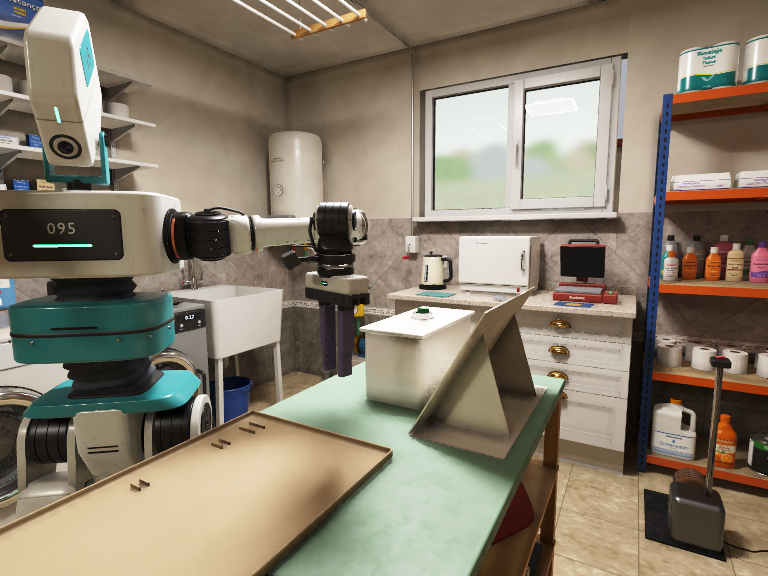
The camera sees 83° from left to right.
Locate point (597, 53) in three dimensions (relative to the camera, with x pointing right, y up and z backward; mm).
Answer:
(1210, 1329, -2468)

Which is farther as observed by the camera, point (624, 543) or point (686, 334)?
point (686, 334)

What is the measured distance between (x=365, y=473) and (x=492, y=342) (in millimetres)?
508

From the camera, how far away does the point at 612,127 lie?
8.177 feet

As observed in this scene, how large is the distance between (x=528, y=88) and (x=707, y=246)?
1355 millimetres

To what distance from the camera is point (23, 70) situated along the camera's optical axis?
2079 mm

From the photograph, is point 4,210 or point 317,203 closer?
point 4,210

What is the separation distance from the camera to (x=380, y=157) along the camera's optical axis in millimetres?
3233

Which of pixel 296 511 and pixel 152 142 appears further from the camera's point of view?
pixel 152 142

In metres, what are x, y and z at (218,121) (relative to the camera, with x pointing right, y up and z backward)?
(-1.158, 1.165, -3.048)

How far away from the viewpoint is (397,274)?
3270 mm

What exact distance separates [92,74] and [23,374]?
136.0cm

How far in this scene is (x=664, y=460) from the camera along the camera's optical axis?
85.58 inches

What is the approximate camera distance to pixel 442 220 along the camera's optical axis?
2.92 m

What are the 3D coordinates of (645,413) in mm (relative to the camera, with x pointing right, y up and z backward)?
(1315, -631, -2190)

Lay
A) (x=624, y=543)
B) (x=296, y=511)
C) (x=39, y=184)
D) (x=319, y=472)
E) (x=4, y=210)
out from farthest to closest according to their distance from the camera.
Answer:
1. (x=39, y=184)
2. (x=624, y=543)
3. (x=4, y=210)
4. (x=319, y=472)
5. (x=296, y=511)

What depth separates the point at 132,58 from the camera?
2.52 meters

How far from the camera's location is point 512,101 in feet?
9.01

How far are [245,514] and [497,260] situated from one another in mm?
2139

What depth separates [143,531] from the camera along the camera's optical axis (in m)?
0.59

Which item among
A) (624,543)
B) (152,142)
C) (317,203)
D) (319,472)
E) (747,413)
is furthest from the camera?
(317,203)

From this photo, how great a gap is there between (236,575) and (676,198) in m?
2.29

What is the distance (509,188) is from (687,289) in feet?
3.87
